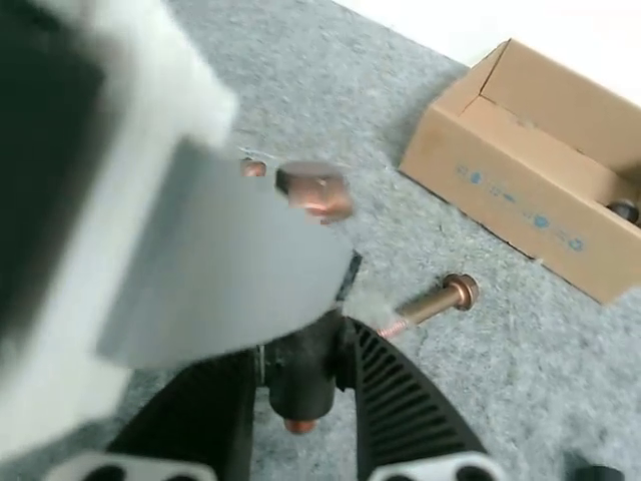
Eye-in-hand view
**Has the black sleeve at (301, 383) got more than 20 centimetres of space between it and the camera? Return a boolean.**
false

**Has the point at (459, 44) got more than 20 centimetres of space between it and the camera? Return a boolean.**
true

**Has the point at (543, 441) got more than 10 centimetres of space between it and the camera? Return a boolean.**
true

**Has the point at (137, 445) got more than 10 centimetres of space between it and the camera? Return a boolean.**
false

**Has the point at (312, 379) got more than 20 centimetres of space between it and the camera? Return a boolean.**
false

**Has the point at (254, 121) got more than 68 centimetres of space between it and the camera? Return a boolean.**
false

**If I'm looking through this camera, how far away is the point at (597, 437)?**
20.6 centimetres

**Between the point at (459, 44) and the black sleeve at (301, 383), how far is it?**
38.7 centimetres

